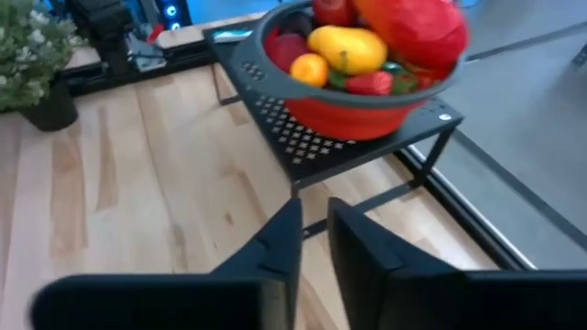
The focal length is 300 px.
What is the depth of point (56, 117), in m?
0.482
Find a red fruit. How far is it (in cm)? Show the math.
Location: (341, 14)
Edge pixels: (314, 13), (356, 13)
Apparent span = 356 − 314 = 42 px
True span ≈ 3.9 cm
Distance = focal length × true span / apparent span = 300 × 3.9 / 42 = 27.9 cm
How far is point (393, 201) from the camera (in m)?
0.423
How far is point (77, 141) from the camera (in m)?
0.483
